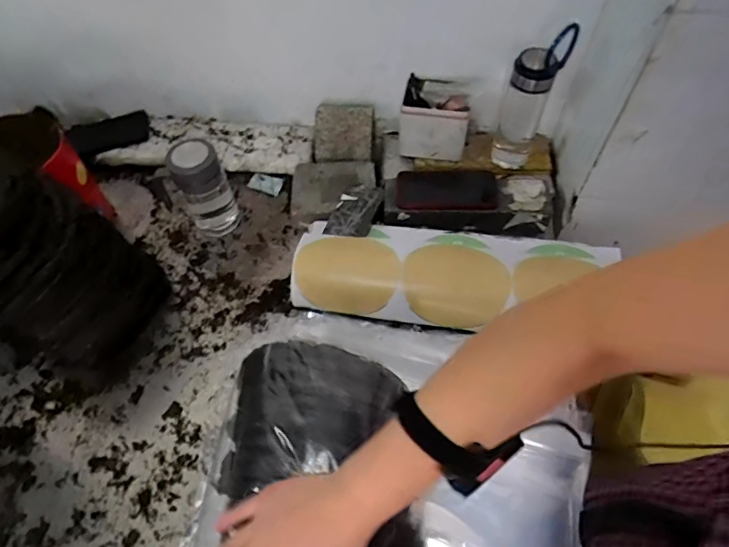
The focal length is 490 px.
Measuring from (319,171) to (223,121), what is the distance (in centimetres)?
24.4

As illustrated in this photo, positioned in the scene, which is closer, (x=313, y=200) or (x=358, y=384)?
(x=358, y=384)

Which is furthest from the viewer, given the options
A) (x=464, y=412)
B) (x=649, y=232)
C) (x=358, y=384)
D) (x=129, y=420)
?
(x=649, y=232)

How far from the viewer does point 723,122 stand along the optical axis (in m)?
0.68

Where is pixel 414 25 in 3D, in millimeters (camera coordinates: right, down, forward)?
(85, -423, 835)

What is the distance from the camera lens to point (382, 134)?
3.117 feet

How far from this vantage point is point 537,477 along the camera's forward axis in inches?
24.32

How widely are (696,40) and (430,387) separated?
53.1 centimetres

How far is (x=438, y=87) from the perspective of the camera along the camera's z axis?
80.7 centimetres

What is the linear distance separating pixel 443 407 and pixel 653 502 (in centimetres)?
23.6

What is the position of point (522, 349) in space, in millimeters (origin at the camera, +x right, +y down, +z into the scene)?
(103, 50, 320)

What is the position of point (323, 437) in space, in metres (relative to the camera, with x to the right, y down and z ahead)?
(-0.039, 0.155, 0.463)

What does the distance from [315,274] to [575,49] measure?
0.49 m

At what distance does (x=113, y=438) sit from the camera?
0.67 m

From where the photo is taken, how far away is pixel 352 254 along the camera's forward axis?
729 mm

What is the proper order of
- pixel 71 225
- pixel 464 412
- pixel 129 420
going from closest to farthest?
pixel 464 412 < pixel 71 225 < pixel 129 420

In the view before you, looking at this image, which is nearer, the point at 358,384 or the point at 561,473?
the point at 358,384

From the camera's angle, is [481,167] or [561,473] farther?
[481,167]

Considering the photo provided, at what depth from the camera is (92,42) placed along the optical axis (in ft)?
2.87

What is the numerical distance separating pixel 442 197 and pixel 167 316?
505 mm

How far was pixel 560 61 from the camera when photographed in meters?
0.70

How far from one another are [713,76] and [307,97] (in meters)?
0.62

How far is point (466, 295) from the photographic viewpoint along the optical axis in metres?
0.73
